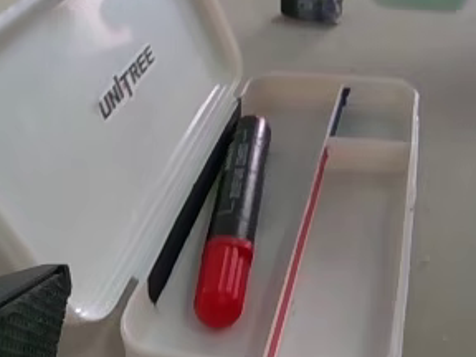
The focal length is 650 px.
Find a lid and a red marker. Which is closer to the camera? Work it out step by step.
Lid: pixel (73, 119), depth: about 21.3 cm
Red marker: pixel (238, 197), depth: about 25.9 cm
Depths: 21.3 < 25.9
Closer to the camera: lid
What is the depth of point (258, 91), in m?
0.331
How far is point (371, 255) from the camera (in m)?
0.255
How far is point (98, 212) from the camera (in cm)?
21.7
